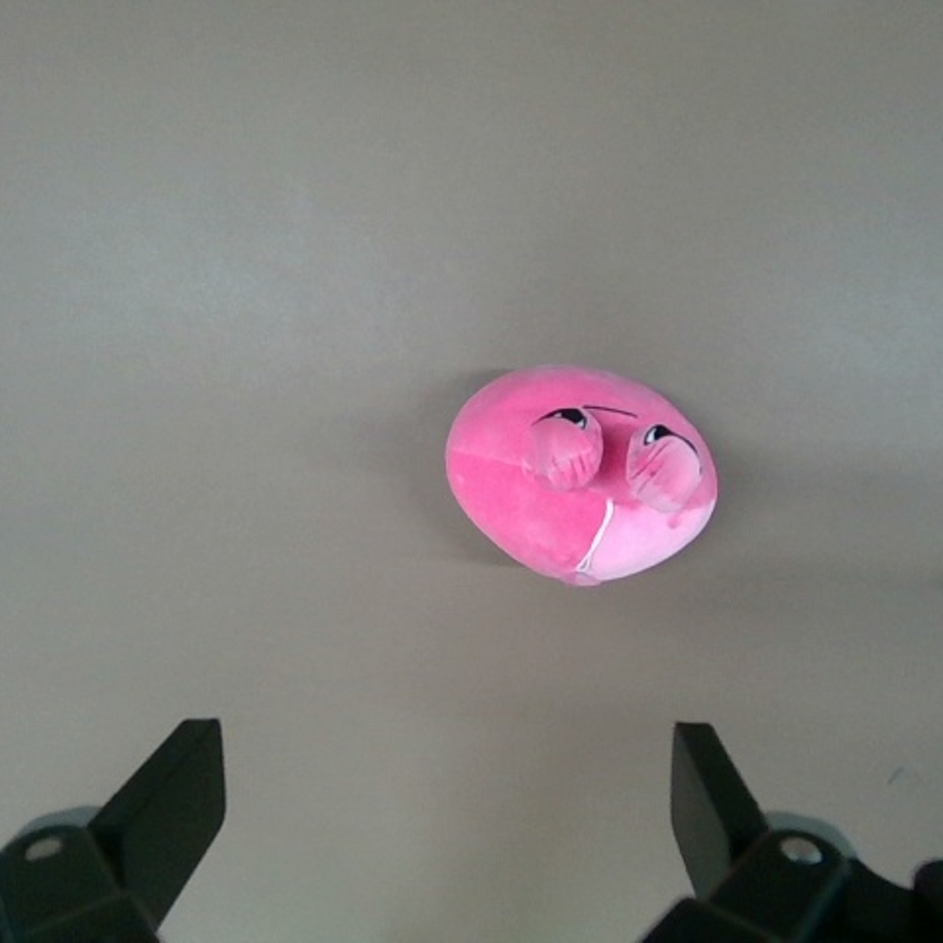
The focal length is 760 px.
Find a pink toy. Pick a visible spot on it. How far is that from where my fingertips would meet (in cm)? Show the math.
Where the fingertips would meet: pixel (447, 767), depth: about 16.4 cm
Pink toy: pixel (578, 470), depth: about 42.6 cm
Forward = object depth - fingertip depth = 42.6 - 16.4 = 26.2 cm
Right of the fingertips: about 5.7 cm
Down from the fingertips: about -6.8 cm
Distance = sqrt(forward^2 + right^2 + down^2) = sqrt(26.2^2 + 5.7^2 + (-6.8)^2) = 27.7 cm
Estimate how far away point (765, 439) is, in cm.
61.4
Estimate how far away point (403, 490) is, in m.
0.622
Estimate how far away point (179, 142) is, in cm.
58.1
